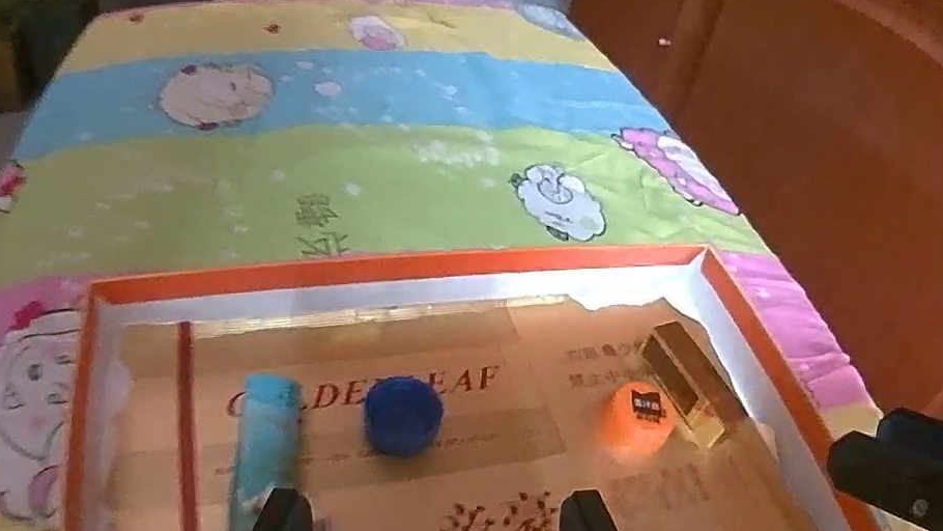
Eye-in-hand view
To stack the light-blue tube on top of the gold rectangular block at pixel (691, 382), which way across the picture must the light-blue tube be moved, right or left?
right
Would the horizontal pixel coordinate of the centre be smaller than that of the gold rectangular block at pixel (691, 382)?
yes
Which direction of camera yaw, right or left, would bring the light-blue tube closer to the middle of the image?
left
